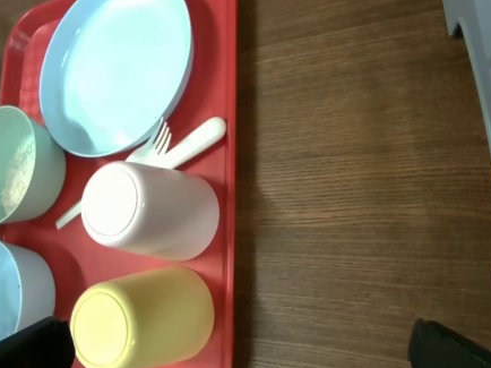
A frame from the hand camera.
How wide is the white cup @ (149, 206), so I know how far to open the claw in centimeters? No need to be exact. Around 6cm
How long is the white cup @ (149, 206), as best you can tell in centimeters? No need to be exact. Around 10cm
between the plate and the white cup @ (149, 206) which is further from camera The plate
